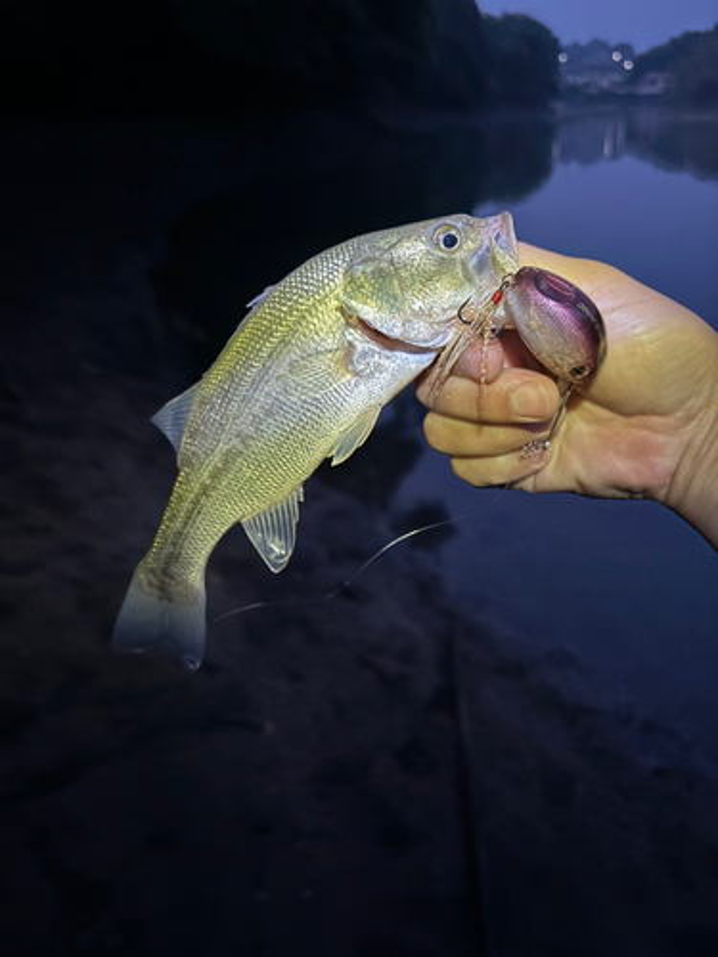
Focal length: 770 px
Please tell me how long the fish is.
Roughly 24.9 centimetres.
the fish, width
Roughly 7.5 centimetres.
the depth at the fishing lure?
Roughly 32.6 centimetres.
